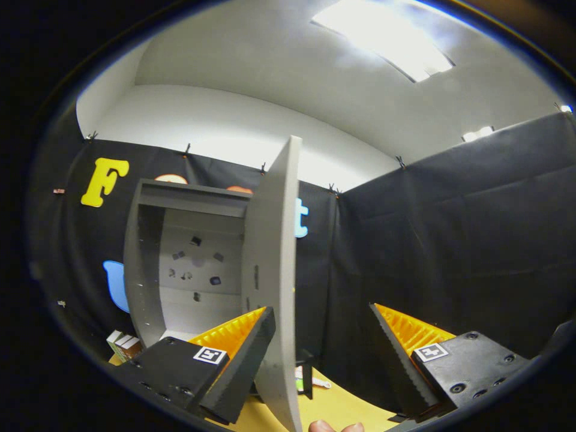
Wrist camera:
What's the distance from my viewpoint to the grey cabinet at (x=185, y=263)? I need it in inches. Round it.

28

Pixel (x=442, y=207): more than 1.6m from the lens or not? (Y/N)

N

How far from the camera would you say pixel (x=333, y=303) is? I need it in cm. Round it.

116

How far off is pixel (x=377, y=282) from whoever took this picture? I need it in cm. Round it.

95

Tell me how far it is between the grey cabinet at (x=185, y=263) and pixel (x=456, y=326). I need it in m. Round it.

1.15

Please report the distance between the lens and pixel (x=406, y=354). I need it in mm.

60

